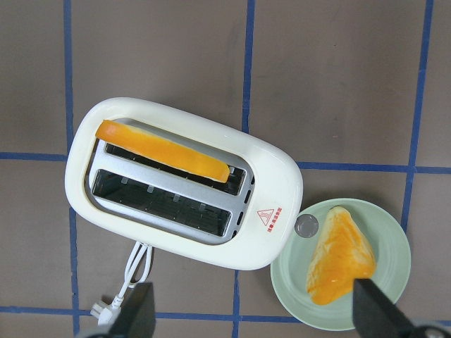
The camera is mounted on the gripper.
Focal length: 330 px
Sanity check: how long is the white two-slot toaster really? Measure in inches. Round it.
It comes to about 9 inches.
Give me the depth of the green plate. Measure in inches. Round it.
Approximately 19 inches.
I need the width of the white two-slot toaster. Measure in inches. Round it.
Around 5 inches, I'd say.
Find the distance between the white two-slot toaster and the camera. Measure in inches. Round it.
Approximately 12 inches.
